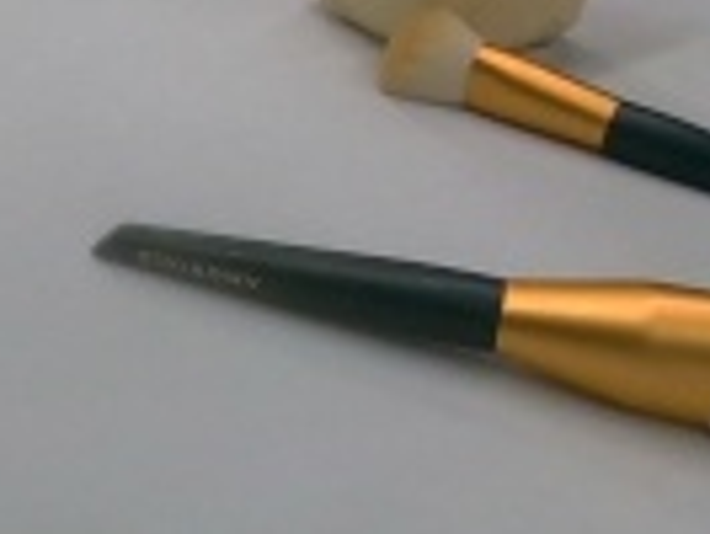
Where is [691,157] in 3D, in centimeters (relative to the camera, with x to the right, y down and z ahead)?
(9.6, -3.3, 36.0)

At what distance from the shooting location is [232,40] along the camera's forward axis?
41.1cm

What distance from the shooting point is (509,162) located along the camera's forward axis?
1.188 ft

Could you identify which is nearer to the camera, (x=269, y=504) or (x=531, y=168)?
(x=269, y=504)

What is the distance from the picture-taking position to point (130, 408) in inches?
9.51

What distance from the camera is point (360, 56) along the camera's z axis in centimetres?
41.4

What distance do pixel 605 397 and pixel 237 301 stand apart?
8.4 cm

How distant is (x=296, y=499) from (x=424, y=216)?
0.116 metres

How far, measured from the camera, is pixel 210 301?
27.7cm

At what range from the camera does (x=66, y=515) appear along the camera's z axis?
0.215 meters

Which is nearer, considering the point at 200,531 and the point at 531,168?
the point at 200,531

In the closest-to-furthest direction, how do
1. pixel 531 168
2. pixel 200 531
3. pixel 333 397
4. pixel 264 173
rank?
pixel 200 531, pixel 333 397, pixel 264 173, pixel 531 168

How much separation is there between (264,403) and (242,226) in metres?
0.070

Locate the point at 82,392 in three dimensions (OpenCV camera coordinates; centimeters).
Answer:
(-5.8, 2.7, 24.3)

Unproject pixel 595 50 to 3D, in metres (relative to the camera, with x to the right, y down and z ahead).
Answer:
(0.087, -0.081, 0.447)

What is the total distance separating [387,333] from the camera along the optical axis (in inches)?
10.95

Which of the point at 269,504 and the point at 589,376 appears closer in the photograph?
the point at 269,504

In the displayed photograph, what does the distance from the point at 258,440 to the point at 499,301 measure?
6.3 cm

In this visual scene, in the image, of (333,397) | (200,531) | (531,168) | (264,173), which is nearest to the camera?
(200,531)

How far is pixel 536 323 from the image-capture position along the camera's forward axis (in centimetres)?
26.4

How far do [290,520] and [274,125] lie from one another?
0.163m

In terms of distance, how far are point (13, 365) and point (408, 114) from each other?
0.174 m

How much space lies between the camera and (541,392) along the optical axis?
271 millimetres
